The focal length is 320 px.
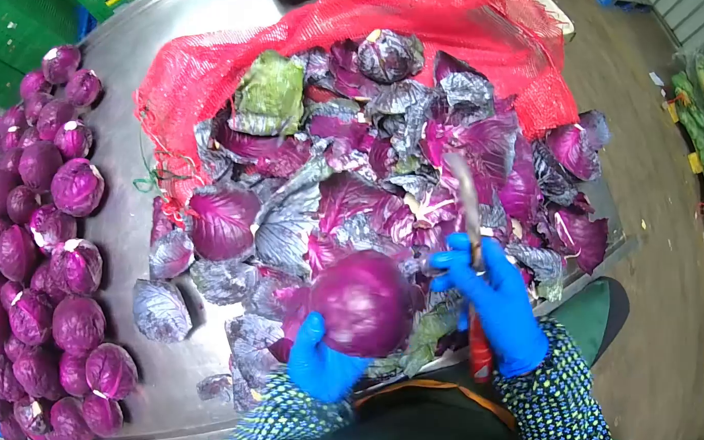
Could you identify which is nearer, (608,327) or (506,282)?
(506,282)

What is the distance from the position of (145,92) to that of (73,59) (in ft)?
1.565

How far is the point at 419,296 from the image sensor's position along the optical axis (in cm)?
41.0

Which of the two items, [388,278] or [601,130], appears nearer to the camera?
[388,278]

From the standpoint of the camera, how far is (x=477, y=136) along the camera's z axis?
0.407m

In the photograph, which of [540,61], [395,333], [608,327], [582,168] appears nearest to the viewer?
[395,333]

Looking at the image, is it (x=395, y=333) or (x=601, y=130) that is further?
(x=601, y=130)

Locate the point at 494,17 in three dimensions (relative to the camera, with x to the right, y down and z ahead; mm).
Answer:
(317, -445, 529)

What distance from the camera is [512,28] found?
1.728 feet

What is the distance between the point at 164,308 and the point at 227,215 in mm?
210

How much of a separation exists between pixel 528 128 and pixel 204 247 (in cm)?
53.6

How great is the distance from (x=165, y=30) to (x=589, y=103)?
2.275 m

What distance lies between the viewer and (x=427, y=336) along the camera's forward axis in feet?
1.174

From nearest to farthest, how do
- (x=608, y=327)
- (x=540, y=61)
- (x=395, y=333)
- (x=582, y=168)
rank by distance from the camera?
1. (x=395, y=333)
2. (x=608, y=327)
3. (x=582, y=168)
4. (x=540, y=61)

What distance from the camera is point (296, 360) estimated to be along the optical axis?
266mm

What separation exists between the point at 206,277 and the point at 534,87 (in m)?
0.598

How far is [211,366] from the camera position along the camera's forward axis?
0.461 meters

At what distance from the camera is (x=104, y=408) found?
0.382m

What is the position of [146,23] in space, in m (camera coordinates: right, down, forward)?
(-0.547, -0.557, 0.598)

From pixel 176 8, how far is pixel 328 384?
38.39 inches

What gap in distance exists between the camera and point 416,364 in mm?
385

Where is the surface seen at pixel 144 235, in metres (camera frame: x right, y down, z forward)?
(-0.394, 0.024, 0.504)

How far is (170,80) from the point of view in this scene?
407 millimetres
